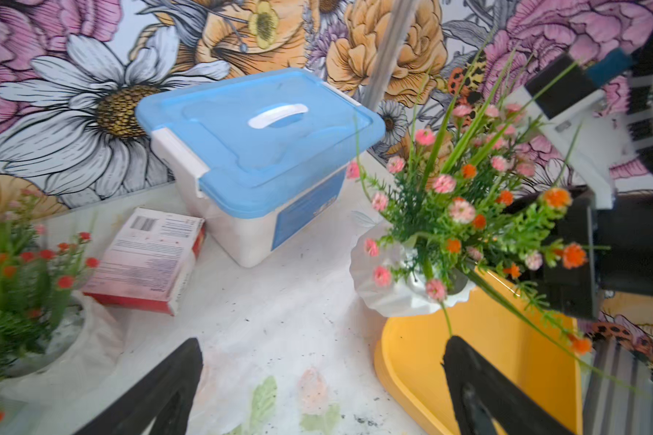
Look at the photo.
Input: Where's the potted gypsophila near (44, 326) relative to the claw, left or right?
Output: left
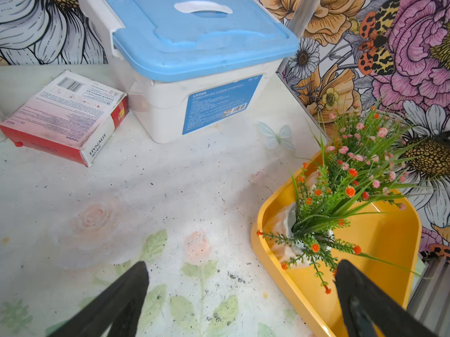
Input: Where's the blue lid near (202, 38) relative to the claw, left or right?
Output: left
